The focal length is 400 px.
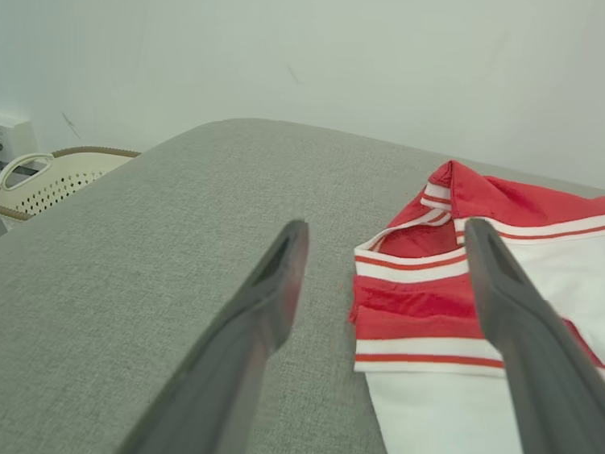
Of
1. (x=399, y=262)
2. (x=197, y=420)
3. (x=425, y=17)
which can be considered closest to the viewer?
(x=197, y=420)

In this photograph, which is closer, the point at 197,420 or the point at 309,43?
the point at 197,420

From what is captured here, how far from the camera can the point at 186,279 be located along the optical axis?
251mm

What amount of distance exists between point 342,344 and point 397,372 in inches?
1.26

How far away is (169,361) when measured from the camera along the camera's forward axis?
209 mm

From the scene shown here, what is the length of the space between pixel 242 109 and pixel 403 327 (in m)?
0.546

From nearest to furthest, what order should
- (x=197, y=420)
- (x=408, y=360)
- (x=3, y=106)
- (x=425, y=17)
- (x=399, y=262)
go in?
(x=197, y=420), (x=408, y=360), (x=399, y=262), (x=425, y=17), (x=3, y=106)

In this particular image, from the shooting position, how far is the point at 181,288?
246mm

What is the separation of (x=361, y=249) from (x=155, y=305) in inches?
4.70

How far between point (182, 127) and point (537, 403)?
73.0 centimetres

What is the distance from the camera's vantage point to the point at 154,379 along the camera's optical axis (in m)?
0.203

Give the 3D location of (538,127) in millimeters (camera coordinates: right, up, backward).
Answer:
(350, 146, -526)

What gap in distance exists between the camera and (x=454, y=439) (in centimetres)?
17.4

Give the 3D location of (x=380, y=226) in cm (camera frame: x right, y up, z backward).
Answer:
(5.8, 0.0, -29.1)

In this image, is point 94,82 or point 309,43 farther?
point 94,82

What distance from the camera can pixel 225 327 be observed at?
77 millimetres

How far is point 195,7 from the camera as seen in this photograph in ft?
1.994

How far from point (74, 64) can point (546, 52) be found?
2.517 ft

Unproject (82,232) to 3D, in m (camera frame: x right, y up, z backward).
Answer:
(-0.146, -0.003, -0.296)

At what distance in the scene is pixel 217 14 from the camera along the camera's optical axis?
60.2 cm

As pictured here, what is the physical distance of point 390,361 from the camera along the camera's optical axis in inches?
7.82

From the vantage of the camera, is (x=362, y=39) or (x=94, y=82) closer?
(x=362, y=39)

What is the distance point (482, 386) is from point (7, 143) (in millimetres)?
913
